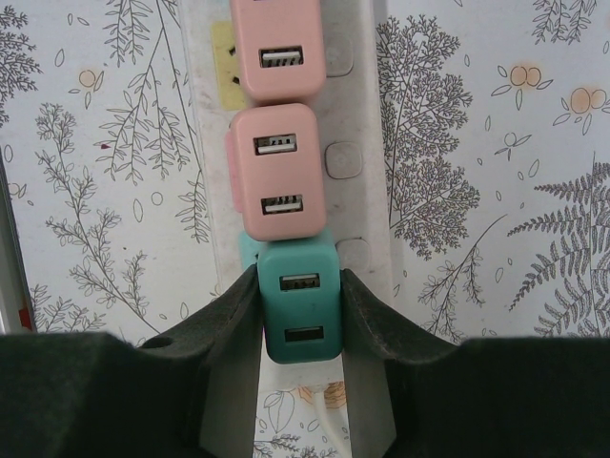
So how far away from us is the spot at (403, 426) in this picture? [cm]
6

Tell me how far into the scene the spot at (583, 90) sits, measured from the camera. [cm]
19

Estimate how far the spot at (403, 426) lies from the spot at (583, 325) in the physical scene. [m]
0.21

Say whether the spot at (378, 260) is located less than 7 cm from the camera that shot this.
no

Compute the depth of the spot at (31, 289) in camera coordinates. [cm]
19

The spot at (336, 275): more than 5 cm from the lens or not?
yes

